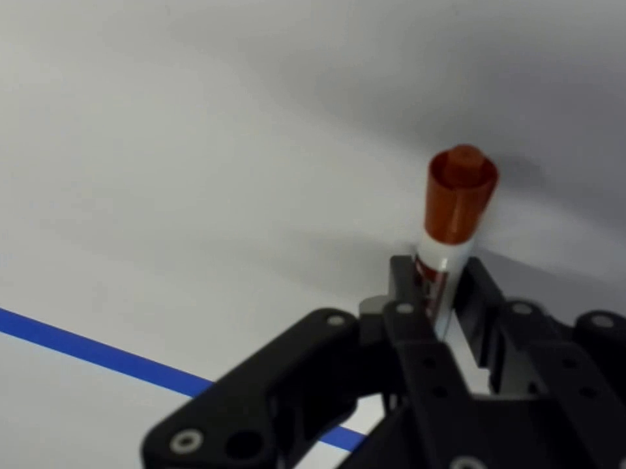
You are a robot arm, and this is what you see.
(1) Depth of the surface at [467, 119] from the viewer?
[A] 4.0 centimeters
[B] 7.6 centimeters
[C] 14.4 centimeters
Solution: [C]
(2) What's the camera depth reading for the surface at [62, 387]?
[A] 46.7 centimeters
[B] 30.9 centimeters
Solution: [B]
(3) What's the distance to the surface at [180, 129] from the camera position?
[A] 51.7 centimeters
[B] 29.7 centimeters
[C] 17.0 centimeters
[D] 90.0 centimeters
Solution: [C]
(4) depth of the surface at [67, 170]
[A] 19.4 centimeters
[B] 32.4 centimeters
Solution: [A]
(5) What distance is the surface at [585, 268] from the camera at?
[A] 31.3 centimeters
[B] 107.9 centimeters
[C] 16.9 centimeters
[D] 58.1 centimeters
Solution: [C]
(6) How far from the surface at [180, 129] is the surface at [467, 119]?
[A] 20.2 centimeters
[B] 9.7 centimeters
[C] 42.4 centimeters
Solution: [B]
